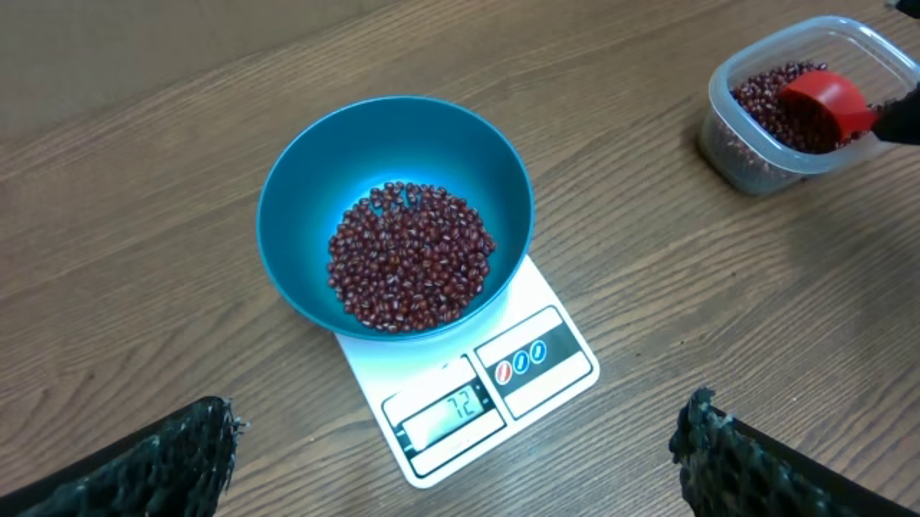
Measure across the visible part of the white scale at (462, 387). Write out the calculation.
Physical size ≈ 15.2 cm
Edges: (374, 415), (569, 318)
Size in pixels = √((569 − 374)² + (415 − 318)²) = 218 px
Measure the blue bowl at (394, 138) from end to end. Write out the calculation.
Physical size ≈ 16.5 cm
Edges: (258, 218), (534, 218)
Size in pixels = 534 − 258 = 276 px
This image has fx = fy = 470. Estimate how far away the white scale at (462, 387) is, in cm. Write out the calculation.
Depth = focal length × physical size / size in pixels = 470 × 15.2 / 218 = 32.8 cm
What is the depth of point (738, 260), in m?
0.378
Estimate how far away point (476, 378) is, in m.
0.321
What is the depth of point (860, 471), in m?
0.313
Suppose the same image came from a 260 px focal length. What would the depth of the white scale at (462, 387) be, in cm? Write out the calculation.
Depth = focal length × physical size / size in pixels = 260 × 15.2 / 218 = 18.1 cm
